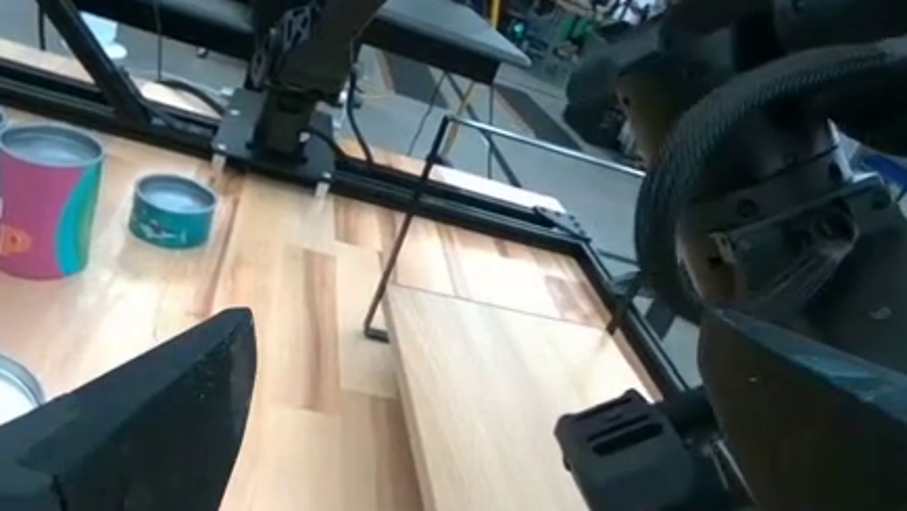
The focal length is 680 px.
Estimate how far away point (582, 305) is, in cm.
69.5
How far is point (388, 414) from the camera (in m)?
0.449
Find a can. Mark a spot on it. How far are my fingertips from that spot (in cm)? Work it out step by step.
Where the fingertips would meet: pixel (490, 333), depth ~ 10.9 cm
Can: pixel (46, 153), depth ~ 43.5 cm
Ahead = object depth - fingertip depth = 43.5 - 10.9 = 32.6 cm
Right of the fingertips ~ -25.5 cm
Down from the fingertips ~ -6.1 cm
Total distance = sqrt(ahead**2 + right**2 + down**2) = sqrt(32.6**2 + (-25.5)**2 + (-6.1)**2) = 41.8 cm
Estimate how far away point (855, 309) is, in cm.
17.9
